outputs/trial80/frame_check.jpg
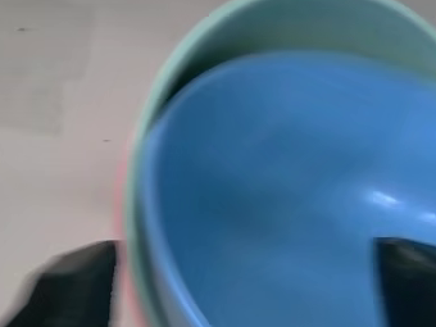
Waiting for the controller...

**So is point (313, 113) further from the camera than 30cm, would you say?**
Nope.

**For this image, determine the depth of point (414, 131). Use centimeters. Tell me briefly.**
17.5cm, roughly.

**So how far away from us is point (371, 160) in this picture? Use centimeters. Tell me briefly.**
Close to 17.9cm.

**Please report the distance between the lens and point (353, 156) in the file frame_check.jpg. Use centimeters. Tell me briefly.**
17.7cm, roughly.

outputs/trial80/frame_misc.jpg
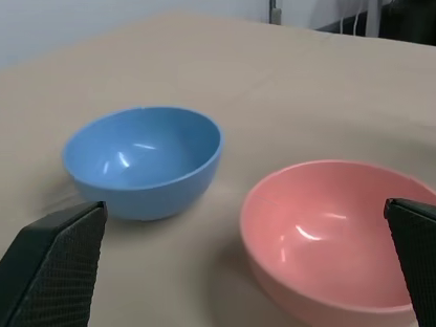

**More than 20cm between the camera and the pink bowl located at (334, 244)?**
Yep.

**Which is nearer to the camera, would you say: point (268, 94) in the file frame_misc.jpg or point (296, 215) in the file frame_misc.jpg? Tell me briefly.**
That's point (296, 215) in the file frame_misc.jpg.

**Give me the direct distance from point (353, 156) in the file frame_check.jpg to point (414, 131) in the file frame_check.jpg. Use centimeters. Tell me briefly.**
It's about 2.2cm.

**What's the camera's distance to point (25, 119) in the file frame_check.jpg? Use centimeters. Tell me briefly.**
19.5cm.

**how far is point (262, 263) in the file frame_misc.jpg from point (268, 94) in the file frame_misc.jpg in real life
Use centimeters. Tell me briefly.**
34.5cm

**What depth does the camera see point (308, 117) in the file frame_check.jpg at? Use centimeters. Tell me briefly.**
About 16.6cm.

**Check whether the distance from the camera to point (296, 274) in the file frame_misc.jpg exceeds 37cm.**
Nope.

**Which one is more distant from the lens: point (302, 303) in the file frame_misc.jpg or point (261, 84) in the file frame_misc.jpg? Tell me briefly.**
Point (261, 84) in the file frame_misc.jpg is deeper.

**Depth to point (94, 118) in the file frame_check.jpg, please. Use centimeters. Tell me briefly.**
I'd estimate 20.3cm.

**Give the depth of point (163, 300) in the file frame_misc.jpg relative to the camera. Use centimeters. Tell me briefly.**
Maybe 27.1cm.

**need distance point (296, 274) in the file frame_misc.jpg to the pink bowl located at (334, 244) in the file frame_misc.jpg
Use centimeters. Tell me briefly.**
The distance is about 4.2cm.

